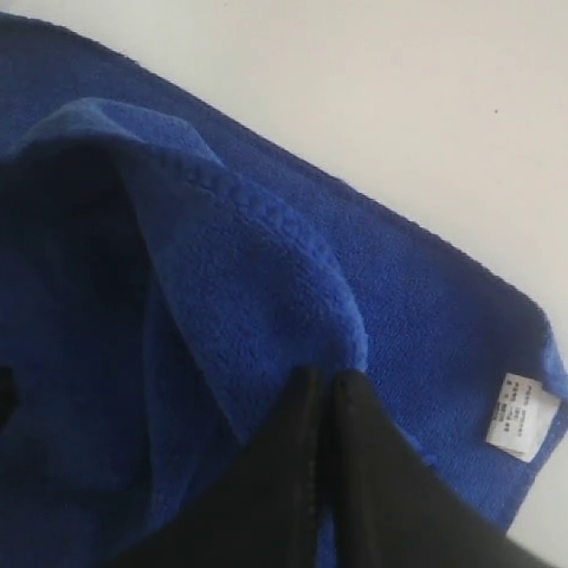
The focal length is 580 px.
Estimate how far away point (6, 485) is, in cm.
18.3
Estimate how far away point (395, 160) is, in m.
0.237
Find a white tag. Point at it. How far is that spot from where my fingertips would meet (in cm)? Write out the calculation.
Where the fingertips would meet: at (322, 414), depth ~ 12.0 cm
White tag: at (524, 408), depth ~ 20.4 cm
Forward = object depth - fingertip depth = 20.4 - 12.0 = 8.4 cm
Right of the fingertips ~ 7.0 cm
Down from the fingertips ~ 2.0 cm
Total distance = sqrt(forward**2 + right**2 + down**2) = sqrt(8.4**2 + 7.0**2 + 2.0**2) = 11.1 cm
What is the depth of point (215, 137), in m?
0.231
